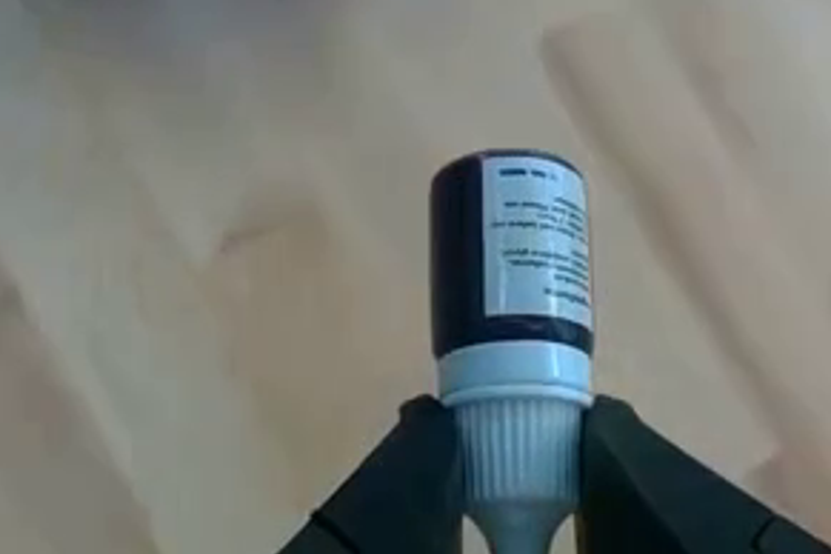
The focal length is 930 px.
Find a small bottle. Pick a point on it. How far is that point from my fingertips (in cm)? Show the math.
Where the fingertips would meet: pixel (537, 449), depth: about 10.9 cm
Small bottle: pixel (512, 207), depth: about 10.6 cm
Ahead = object depth - fingertip depth = 10.6 - 10.9 = -0.3 cm
Right of the fingertips: about -0.3 cm
Down from the fingertips: about -2.8 cm
Total distance = sqrt(ahead^2 + right^2 + down^2) = sqrt((-0.3)^2 + (-0.3)^2 + (-2.8)^2) = 2.8 cm
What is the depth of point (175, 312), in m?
0.275
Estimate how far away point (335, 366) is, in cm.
28.0
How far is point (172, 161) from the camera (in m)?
0.282
